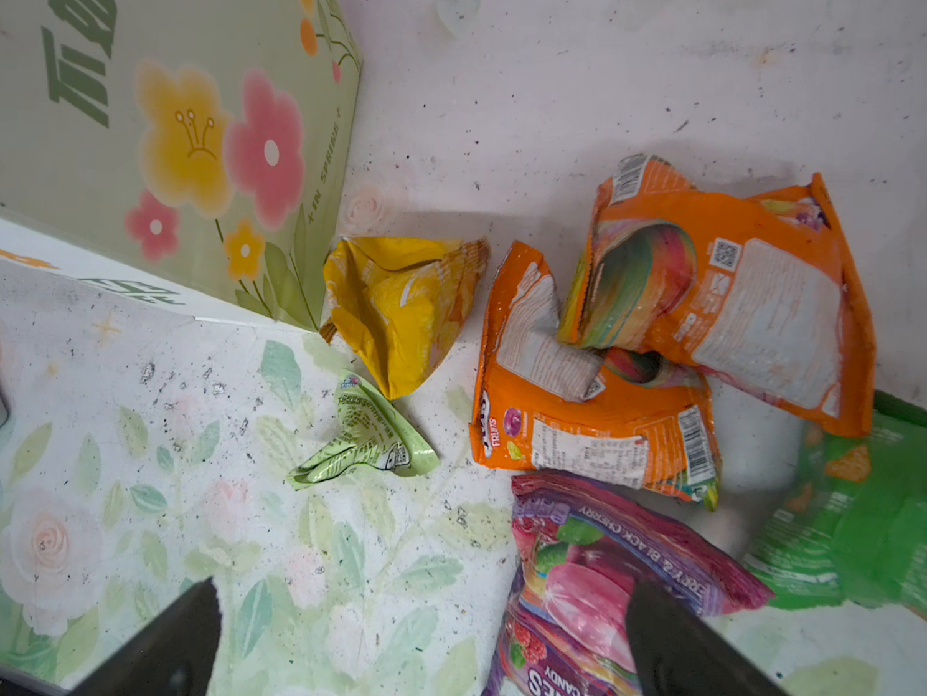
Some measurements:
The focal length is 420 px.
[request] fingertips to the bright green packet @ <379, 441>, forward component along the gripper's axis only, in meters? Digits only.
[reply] 0.150
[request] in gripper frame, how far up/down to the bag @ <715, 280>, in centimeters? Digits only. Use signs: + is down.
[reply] -3.6
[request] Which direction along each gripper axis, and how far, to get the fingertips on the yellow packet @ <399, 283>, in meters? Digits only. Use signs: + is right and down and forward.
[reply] [-0.009, -0.029, 0.139]
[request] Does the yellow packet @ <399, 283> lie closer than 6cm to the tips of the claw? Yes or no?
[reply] No.
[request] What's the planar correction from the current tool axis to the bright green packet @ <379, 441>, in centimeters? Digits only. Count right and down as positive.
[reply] [-2.4, 6.7]
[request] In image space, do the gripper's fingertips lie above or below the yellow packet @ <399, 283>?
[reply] Below.
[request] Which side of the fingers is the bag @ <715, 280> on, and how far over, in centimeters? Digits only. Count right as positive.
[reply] 13.3
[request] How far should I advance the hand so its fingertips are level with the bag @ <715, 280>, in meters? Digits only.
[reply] 0.121
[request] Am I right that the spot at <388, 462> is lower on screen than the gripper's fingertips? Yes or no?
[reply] No.
